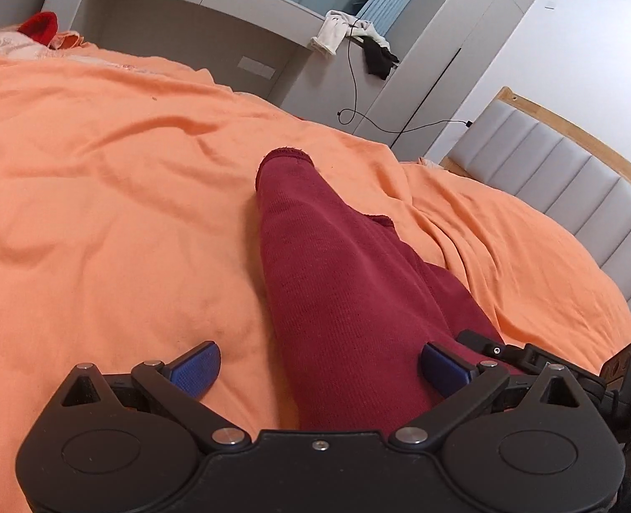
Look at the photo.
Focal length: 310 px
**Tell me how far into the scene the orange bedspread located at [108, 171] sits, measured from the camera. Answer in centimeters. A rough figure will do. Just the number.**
19

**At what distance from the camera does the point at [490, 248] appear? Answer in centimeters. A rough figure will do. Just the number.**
46

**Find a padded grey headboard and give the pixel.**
[567, 175]

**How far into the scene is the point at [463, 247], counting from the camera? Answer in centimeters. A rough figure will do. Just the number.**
41

